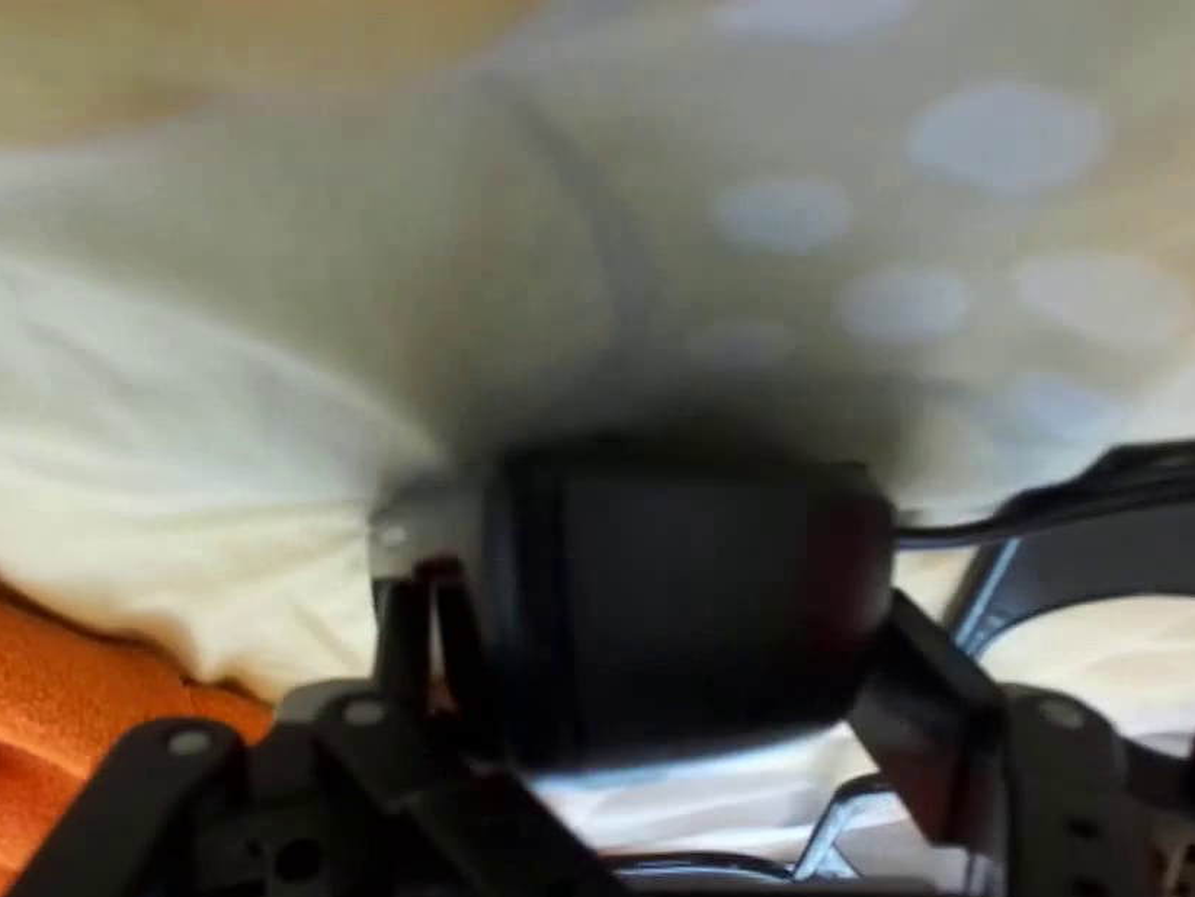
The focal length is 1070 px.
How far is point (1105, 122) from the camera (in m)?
0.091
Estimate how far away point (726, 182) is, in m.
0.104
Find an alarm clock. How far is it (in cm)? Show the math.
Location: (697, 596)
Endpoints: (475, 618), (890, 573)
Apparent span = sqrt((890 - 475)^2 + (618 - 573)^2) = 417 px
Actual span ≈ 5.6 cm
Depth = focal length * actual span / apparent span = 1070 * 5.6 / 417 = 14.4 cm
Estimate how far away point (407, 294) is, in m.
0.124
